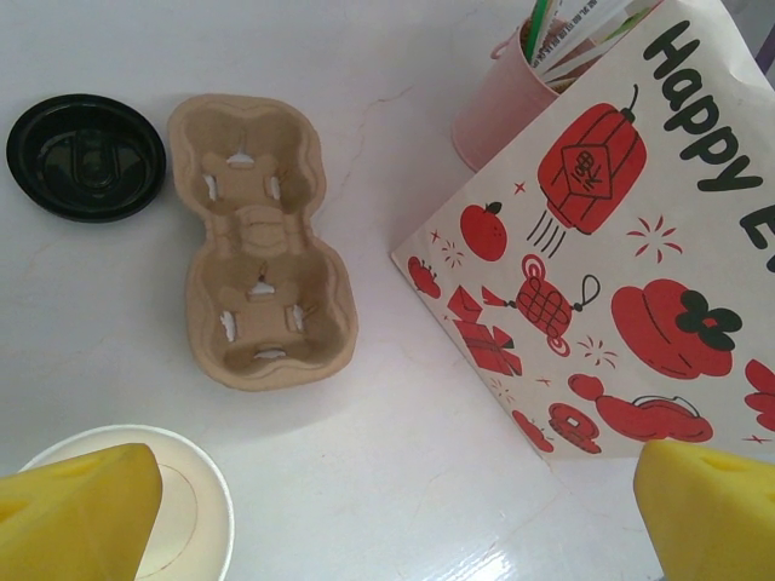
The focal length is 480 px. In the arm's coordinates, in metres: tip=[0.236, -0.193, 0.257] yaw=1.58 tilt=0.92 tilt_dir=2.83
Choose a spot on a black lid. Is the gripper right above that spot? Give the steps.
Black lid: pixel (85, 154)
Where the gripper would land: (251, 487)
Error right in the picture ~ -0.135 m
Error up in the picture ~ 0.212 m
Picture right, in the arm's axes = (cos(yaw), sin(yaw)) = (cos(1.58), sin(1.58)) = (-0.009, 1.000)
Picture up, in the arm's axes = (-sin(yaw), cos(yaw)) = (-1.000, -0.009)
Move = error right * picture right + error up * picture up = -0.135 * (-0.009, 1.000) + 0.212 * (-1.000, -0.009) = (-0.211, -0.137) m
New position = tip + move = (0.236, -0.193) + (-0.211, -0.137) = (0.025, -0.330) m
Distance to move = sqrt((-0.211)**2 + (-0.137)**2) = 0.252 m
Lined up (within 0.02 m)? 0.252 >= 0.02, so no
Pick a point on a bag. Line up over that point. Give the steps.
Bag: pixel (603, 289)
Where the gripper would land: (251, 487)
Error right in the picture ~ 0.150 m
Error up in the picture ~ 0.092 m
Picture right, in the arm's axes = (cos(yaw), sin(yaw)) = (cos(1.58), sin(1.58)) = (-0.009, 1.000)
Picture up, in the arm's axes = (-sin(yaw), cos(yaw)) = (-1.000, -0.009)
Move = error right * picture right + error up * picture up = 0.150 * (-0.009, 1.000) + 0.092 * (-1.000, -0.009) = (-0.093, 0.149) m
New position = tip + move = (0.236, -0.193) + (-0.093, 0.149) = (0.143, -0.044) m
Distance to move = sqrt((-0.093)**2 + 0.149**2) = 0.176 m
Lined up before the move (within 0.02 m)? 0.176 >= 0.02, so no
